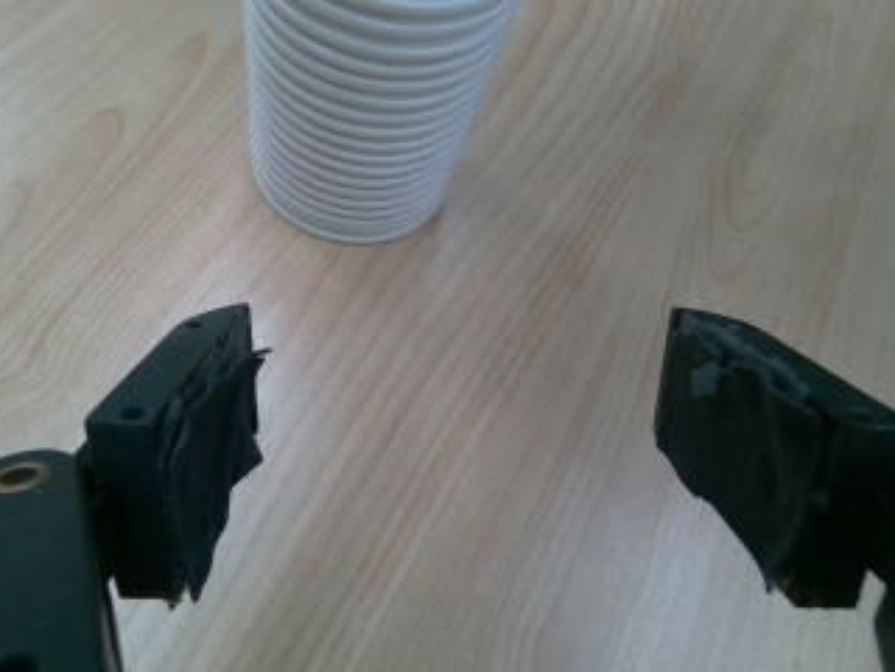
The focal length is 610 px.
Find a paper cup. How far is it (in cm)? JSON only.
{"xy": [370, 71], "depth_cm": 14.6}
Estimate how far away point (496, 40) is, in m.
0.153
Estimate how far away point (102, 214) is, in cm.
20.2
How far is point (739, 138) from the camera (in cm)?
27.0
